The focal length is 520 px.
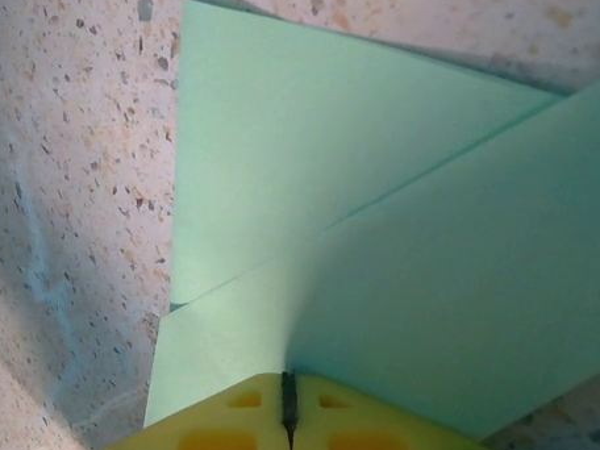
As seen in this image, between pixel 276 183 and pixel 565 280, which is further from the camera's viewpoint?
pixel 276 183

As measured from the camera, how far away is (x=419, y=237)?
0.068 meters

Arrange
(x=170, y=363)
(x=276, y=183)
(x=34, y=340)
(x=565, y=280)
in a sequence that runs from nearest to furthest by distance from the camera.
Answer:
(x=565, y=280)
(x=276, y=183)
(x=170, y=363)
(x=34, y=340)

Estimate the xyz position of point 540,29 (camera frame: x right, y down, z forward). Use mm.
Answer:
(24, -20, 52)

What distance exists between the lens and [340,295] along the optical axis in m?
0.080

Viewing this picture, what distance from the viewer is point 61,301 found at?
0.505 ft

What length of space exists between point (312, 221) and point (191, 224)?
0.029 m

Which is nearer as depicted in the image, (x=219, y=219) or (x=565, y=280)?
(x=565, y=280)

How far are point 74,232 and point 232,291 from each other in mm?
61

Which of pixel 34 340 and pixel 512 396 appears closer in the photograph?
pixel 512 396

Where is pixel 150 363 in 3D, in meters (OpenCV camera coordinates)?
(-0.038, 0.035, 0.129)

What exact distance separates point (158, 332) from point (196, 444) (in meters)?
0.051

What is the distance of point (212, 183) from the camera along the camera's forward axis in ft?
0.298

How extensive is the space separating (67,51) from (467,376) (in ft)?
0.328

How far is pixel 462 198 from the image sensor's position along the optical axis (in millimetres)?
63

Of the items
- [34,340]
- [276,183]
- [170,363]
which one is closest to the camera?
[276,183]

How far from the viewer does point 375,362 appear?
80 mm

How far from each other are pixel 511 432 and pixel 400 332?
0.019 m

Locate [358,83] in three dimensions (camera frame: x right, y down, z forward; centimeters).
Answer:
(0.8, -1.8, 6.6)

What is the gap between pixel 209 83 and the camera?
83mm

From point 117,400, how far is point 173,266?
0.216 feet

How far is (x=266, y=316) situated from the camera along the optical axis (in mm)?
92

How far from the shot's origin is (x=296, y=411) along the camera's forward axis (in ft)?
0.249
